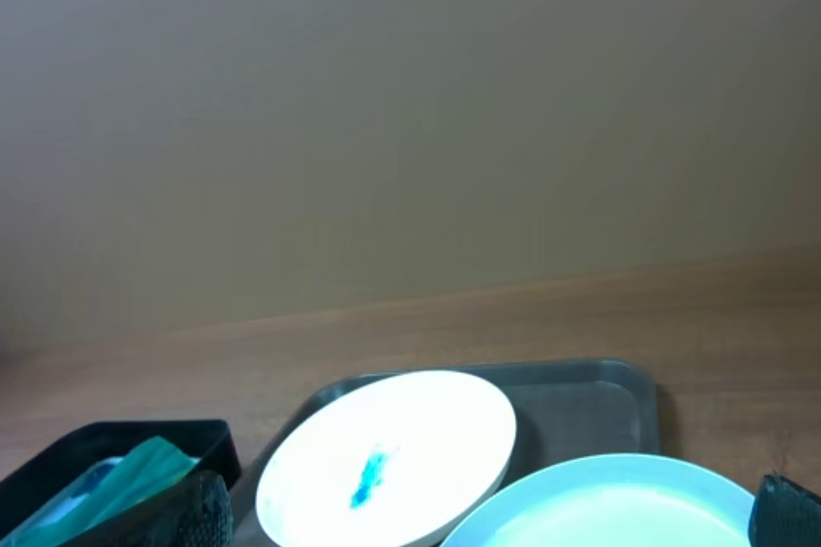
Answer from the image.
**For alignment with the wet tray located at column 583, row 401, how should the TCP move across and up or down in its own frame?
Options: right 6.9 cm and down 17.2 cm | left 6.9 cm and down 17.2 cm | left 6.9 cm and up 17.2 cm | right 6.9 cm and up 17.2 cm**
right 6.9 cm and down 17.2 cm

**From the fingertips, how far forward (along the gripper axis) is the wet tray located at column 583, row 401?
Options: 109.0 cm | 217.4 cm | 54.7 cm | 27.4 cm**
27.4 cm

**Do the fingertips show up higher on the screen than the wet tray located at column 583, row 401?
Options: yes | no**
no

